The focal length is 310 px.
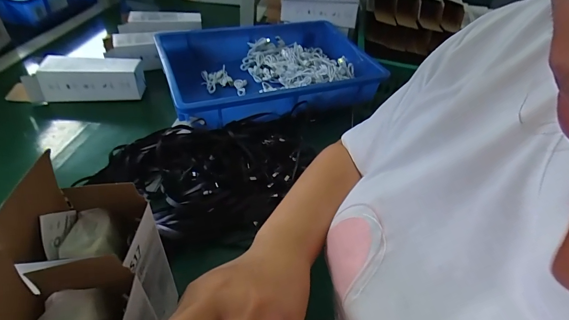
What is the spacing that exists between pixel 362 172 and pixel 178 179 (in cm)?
27.3

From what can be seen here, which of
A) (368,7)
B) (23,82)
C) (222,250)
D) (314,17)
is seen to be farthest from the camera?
(368,7)

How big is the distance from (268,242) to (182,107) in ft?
1.071

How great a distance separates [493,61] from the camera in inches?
8.57

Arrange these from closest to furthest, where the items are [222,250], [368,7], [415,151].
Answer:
[415,151]
[222,250]
[368,7]

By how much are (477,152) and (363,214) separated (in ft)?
0.294

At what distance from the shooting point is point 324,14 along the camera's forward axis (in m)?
0.820

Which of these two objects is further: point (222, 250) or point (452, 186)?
point (222, 250)

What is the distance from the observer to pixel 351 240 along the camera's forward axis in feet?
0.796

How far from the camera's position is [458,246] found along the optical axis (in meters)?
0.191

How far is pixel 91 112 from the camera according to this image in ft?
2.064

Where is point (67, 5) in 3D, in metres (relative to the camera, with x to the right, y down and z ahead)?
(-0.623, -0.443, 0.902)

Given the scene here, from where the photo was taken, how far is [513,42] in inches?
8.41

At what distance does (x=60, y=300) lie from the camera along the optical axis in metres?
0.195

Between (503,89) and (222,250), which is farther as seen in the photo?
(222,250)

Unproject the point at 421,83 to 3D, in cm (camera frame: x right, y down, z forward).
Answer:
(11.8, -6.6, 27.2)

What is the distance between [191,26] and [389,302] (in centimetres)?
82.0

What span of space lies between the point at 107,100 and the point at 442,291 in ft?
2.174

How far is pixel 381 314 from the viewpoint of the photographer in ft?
0.641

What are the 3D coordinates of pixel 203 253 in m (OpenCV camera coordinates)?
(-0.106, 0.122, 0.408)

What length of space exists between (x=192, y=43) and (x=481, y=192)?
66.0 cm

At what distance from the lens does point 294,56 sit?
74.1 cm

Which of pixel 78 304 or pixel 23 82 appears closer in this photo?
pixel 78 304
